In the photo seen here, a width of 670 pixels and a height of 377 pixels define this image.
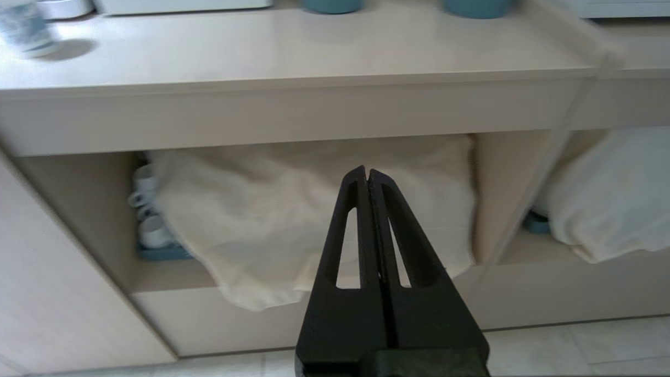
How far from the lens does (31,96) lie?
450mm

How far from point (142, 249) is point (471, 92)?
2.521 ft

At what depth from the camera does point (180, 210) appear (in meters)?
0.77

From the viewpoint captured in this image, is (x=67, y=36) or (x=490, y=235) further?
(x=490, y=235)

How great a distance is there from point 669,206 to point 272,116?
92.4 centimetres

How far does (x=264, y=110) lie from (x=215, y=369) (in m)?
0.87

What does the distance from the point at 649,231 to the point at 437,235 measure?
0.51m

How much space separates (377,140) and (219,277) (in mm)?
456

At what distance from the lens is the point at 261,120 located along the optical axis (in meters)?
0.50

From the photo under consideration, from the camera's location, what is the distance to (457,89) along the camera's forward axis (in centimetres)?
48.9

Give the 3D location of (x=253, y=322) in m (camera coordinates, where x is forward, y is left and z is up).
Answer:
(0.927, 0.210, -0.347)

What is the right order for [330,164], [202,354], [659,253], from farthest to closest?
1. [202,354]
2. [659,253]
3. [330,164]

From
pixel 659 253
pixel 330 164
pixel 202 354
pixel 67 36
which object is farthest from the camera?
pixel 202 354

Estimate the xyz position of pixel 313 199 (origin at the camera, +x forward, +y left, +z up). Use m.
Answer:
(0.753, 0.042, -0.022)

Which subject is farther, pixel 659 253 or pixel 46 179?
pixel 659 253

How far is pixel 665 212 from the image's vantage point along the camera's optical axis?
822 mm

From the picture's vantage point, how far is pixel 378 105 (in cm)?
49.6

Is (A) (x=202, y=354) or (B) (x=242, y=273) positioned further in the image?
(A) (x=202, y=354)

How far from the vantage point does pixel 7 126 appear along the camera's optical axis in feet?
1.57

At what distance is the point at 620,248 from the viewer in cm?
84.3

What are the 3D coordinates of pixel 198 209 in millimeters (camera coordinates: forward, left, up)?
(766, 289, -45)

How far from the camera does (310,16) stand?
613 mm

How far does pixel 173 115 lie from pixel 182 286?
467 mm
